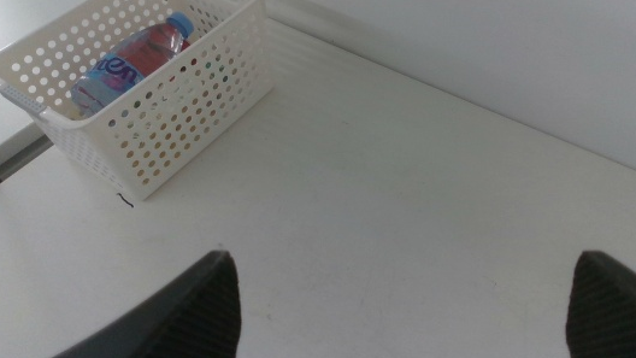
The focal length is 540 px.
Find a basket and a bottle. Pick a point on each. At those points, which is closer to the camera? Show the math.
Basket: pixel (142, 136), depth ≈ 56.8 cm
Bottle: pixel (153, 45), depth ≈ 63.2 cm
Comparison: 56.8 < 63.2
Closer to the camera: basket
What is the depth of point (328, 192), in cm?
62.3
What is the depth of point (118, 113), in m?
0.52
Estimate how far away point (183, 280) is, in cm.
10.0
